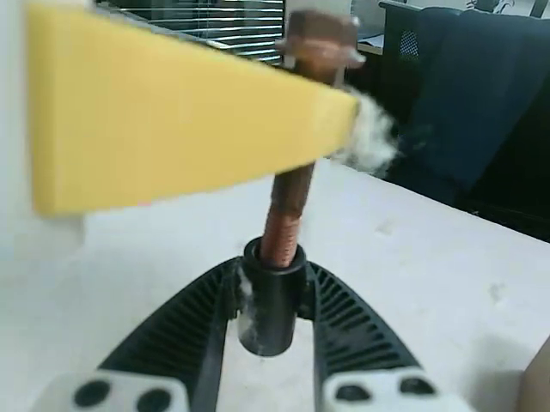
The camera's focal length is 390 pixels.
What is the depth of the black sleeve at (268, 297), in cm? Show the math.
Physical size ≈ 2.1 cm
Edge pixels: (237, 292), (301, 304)
Size in pixels = √((301 - 237)² + (304 - 292)²) = 65 px
Depth = focal length × physical size / size in pixels = 390 × 2.1 / 65 = 12.6 cm
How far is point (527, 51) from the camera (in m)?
0.410
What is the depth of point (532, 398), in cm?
21.7
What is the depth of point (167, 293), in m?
0.276
